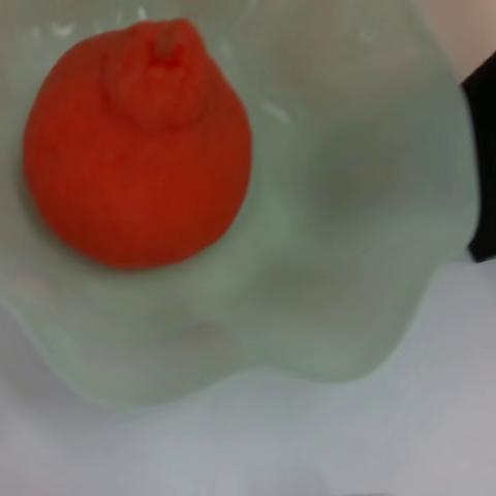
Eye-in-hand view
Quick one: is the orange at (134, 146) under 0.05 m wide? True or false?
False.
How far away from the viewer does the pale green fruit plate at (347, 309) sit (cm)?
21.0 cm.
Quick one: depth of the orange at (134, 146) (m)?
0.188 m.
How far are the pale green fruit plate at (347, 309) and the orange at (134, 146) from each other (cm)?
8.9 cm.
